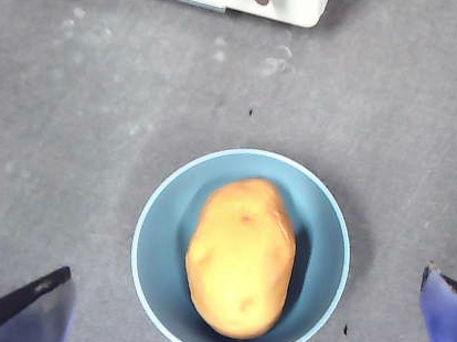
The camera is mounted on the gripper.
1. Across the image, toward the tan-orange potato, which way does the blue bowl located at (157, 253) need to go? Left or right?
Right.
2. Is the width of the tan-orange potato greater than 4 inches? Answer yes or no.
No.
